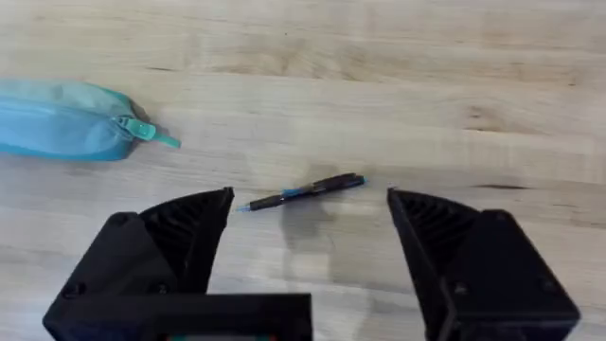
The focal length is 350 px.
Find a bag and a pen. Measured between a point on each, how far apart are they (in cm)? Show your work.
Bag: pixel (68, 119), depth ≈ 34.2 cm
Pen: pixel (344, 181), depth ≈ 37.2 cm
Difference across the image ≈ 28.3 cm
Depth difference = 37.2 − 34.2 = 3.0 cm
Total distance = √(difference across the image² + depth difference²) = √(28.3² + 3.0²) = 28.5 cm
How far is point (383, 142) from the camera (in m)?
0.381
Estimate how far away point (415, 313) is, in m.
0.363
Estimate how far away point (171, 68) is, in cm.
41.1
